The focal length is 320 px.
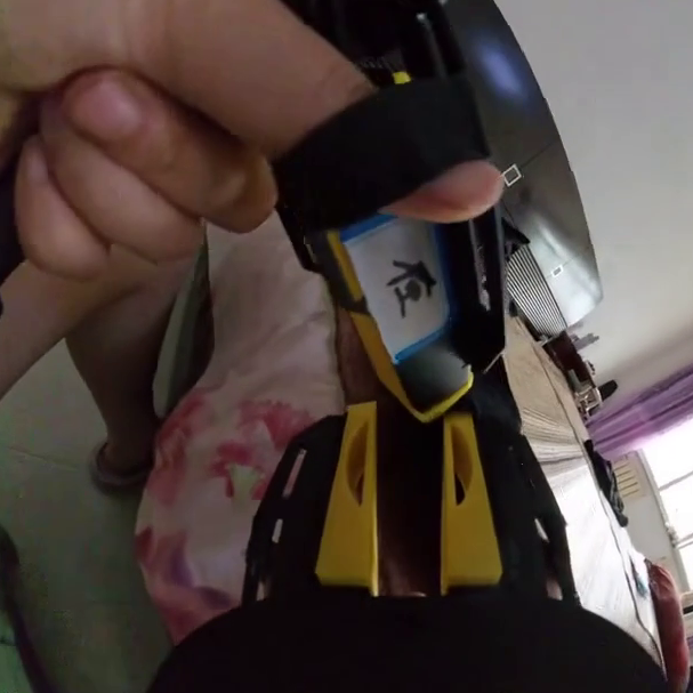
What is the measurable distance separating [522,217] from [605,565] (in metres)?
1.696

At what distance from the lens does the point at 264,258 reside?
470 millimetres

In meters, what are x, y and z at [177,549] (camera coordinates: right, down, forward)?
(-0.162, 0.177, 0.242)

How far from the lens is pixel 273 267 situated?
1.473ft

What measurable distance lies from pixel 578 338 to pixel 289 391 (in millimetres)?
3562

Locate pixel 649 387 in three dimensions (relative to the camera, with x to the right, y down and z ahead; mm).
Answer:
(4602, 568, 3510)

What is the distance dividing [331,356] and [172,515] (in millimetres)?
231

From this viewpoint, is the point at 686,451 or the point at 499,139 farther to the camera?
the point at 686,451

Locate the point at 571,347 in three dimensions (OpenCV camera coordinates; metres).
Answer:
(2.191, -0.016, 2.669)

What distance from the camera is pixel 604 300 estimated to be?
2304mm

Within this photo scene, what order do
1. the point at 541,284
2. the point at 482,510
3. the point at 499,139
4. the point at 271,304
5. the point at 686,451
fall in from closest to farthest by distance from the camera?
1. the point at 482,510
2. the point at 271,304
3. the point at 499,139
4. the point at 541,284
5. the point at 686,451

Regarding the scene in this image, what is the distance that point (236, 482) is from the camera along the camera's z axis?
267 mm

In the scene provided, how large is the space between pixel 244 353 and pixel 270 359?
0.046 metres

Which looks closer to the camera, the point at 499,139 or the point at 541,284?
the point at 499,139

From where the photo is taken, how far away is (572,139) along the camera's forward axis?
117.2 cm

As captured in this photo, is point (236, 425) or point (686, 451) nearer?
point (236, 425)

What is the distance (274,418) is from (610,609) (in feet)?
3.516

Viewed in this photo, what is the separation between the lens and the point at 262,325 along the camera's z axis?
0.395 metres

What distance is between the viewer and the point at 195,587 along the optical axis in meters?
0.221

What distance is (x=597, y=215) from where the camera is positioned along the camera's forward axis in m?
1.557

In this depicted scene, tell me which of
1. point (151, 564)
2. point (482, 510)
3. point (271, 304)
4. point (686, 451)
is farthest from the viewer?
point (686, 451)

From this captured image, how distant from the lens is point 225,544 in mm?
236

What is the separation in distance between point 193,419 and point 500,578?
347 mm
